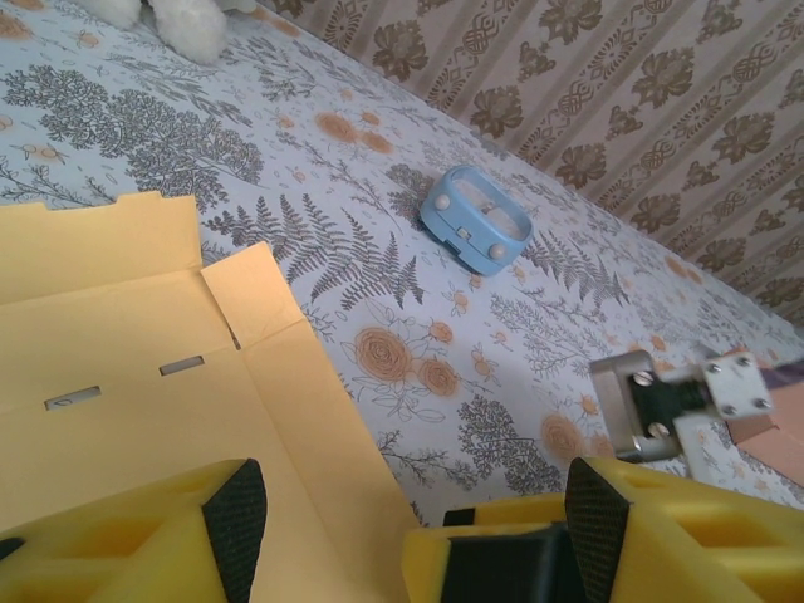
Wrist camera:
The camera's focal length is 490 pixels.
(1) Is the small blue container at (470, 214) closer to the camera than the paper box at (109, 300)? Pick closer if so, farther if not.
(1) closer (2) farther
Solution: 2
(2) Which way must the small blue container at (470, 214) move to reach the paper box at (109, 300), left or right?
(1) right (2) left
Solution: 2
